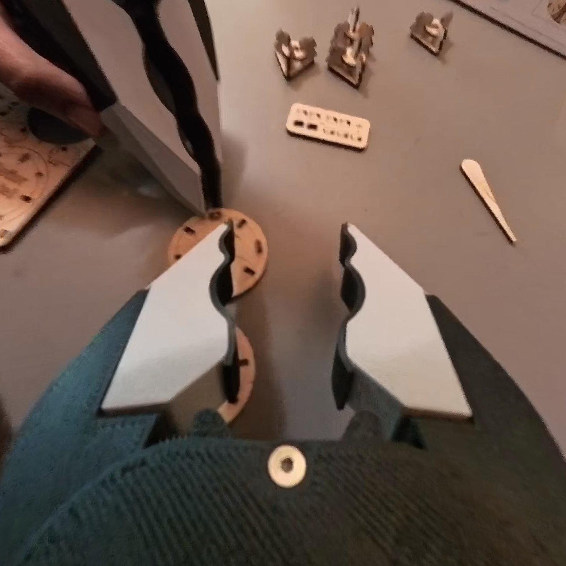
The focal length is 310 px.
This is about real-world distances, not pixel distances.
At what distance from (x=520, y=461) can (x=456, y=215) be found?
158mm

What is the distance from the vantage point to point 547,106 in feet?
0.695

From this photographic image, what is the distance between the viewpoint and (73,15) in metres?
0.104

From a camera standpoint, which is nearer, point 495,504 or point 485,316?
point 495,504

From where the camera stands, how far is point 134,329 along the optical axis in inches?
3.21

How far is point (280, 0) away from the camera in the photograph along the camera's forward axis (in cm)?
23.2

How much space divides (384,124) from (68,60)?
0.581ft

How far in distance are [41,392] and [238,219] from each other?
4.78 inches

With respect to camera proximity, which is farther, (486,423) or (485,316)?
(485,316)

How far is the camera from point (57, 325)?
0.155m

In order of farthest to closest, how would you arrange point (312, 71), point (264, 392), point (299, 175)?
point (312, 71)
point (299, 175)
point (264, 392)

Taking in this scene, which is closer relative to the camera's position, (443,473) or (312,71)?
(443,473)

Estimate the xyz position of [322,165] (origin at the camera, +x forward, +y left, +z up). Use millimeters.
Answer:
(188, -25, 76)

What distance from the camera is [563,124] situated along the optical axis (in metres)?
0.207

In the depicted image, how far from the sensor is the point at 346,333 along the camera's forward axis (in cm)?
8.0

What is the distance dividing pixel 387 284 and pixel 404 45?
23.7 centimetres

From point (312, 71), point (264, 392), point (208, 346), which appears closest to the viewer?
point (208, 346)

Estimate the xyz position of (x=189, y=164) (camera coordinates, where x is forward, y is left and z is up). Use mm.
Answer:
(145, 45, 59)

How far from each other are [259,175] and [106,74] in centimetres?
9.0

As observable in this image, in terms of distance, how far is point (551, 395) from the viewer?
0.509ft

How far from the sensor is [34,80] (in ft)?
0.414

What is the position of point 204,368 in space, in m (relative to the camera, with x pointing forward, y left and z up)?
(0.072, 0.017, -0.018)

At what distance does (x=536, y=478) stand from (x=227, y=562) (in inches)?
2.01
